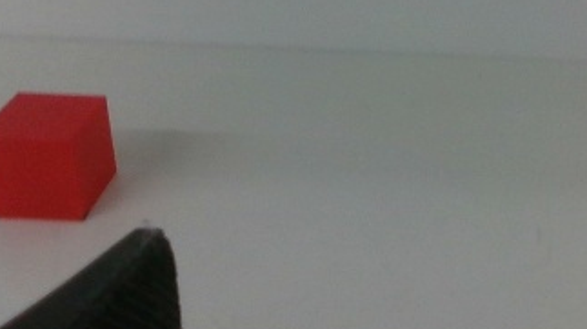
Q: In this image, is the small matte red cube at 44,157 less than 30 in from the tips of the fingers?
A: yep
